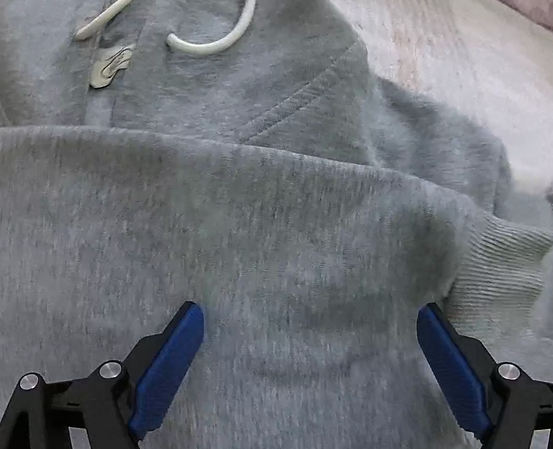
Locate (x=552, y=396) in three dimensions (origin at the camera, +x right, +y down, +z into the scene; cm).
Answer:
(7.3, 4.8, 5.1)

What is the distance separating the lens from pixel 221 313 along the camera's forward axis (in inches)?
4.64

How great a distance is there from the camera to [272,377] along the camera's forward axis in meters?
0.117

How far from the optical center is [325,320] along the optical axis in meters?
0.121

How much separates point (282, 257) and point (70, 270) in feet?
0.296

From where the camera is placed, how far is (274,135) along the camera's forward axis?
0.409 ft

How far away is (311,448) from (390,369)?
5.0 cm

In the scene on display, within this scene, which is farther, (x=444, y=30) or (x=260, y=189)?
(x=444, y=30)

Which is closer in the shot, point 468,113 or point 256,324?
point 256,324

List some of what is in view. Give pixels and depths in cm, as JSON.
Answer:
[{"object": "soft grey fleece hoodie", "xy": [218, 219], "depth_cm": 11.8}, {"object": "bed", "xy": [440, 60], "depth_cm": 17.0}]

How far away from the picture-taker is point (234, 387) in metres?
0.115

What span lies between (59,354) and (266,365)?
0.091m

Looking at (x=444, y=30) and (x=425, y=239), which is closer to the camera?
(x=425, y=239)

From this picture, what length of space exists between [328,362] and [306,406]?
0.022 meters

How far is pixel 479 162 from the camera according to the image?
133 millimetres

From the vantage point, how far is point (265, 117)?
0.126m

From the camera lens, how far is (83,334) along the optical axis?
107 millimetres

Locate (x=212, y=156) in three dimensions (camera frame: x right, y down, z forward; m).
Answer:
(-0.024, -0.025, 0.115)
